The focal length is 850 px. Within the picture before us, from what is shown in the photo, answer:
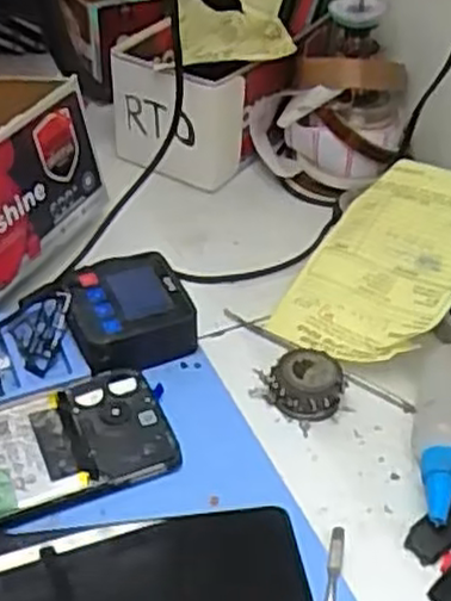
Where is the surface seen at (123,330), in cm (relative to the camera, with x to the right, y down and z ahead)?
(-5.8, 1.7, 48.5)

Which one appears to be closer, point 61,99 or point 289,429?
point 289,429

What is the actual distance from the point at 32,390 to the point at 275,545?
0.528 ft

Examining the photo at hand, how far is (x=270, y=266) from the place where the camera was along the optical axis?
581 millimetres

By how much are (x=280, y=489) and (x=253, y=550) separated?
0.139ft

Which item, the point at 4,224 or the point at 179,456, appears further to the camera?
the point at 4,224

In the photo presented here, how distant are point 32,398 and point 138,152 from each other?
26.7 cm

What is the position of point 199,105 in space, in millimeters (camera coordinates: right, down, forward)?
(-19, -142, 613)

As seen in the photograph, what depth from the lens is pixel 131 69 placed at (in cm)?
62.5

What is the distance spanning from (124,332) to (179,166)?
202mm

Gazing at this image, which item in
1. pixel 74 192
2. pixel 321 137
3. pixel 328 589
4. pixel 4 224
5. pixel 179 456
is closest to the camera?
pixel 328 589

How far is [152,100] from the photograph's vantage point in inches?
24.97

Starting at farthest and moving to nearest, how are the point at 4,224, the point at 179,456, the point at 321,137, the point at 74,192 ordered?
the point at 321,137, the point at 74,192, the point at 4,224, the point at 179,456

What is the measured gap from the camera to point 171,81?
60.9 cm

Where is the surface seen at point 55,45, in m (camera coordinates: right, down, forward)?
(-0.156, -0.234, 0.771)

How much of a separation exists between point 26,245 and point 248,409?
0.173 m

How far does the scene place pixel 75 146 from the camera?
0.560 metres

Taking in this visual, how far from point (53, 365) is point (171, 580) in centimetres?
15.1

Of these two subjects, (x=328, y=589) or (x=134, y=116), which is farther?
(x=134, y=116)

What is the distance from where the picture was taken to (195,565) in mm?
406

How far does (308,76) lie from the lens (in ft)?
2.054

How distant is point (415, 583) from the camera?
0.415 meters

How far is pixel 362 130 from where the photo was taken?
0.638m
